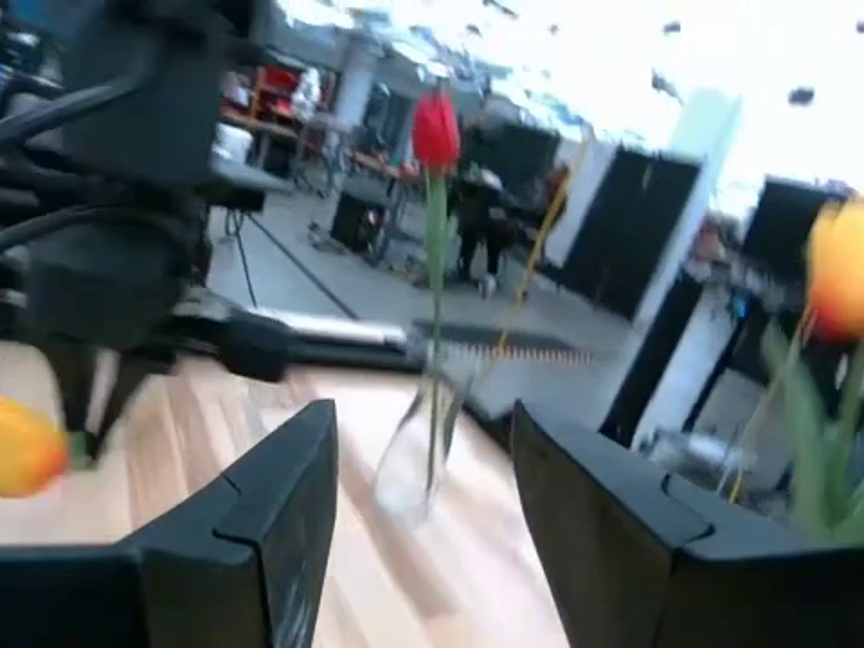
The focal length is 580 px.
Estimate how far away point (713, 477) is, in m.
2.936
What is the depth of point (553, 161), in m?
5.181
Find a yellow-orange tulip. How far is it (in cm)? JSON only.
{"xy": [13, 447], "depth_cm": 23.8}
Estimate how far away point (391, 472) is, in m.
0.505
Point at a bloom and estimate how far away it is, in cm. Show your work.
Location: (432, 119)
Edge pixels: (413, 131), (458, 131)
Span in the image = 458 - 413 = 45 px
Physical span ≈ 3.1 cm
Depth = focal length · physical span / span in the image = 580 · 3.1 / 45 = 40.0 cm
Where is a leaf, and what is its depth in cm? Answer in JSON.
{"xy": [798, 387], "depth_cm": 21.0}
